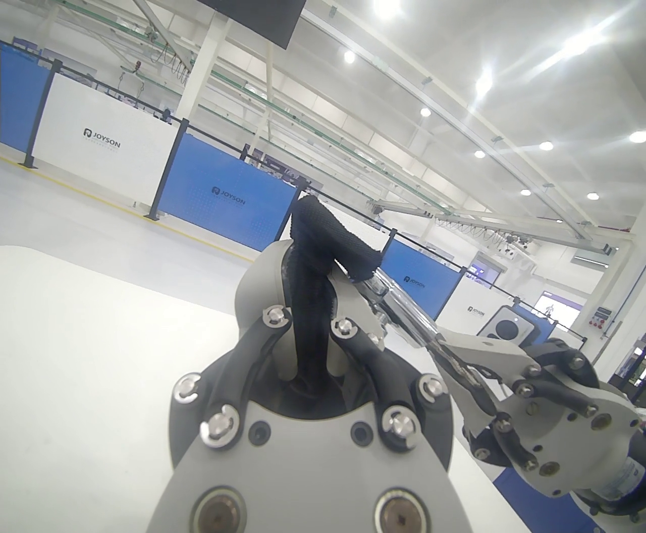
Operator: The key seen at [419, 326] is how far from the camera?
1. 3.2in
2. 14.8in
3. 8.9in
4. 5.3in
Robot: 4
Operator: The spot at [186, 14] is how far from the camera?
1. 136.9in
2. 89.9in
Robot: 1
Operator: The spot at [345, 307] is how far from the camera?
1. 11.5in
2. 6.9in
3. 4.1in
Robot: 3
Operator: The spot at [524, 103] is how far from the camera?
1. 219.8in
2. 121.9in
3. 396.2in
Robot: 2
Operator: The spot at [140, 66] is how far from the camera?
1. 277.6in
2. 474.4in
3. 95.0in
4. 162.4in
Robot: 4
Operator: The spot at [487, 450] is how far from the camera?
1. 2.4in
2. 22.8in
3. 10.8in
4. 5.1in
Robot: 4
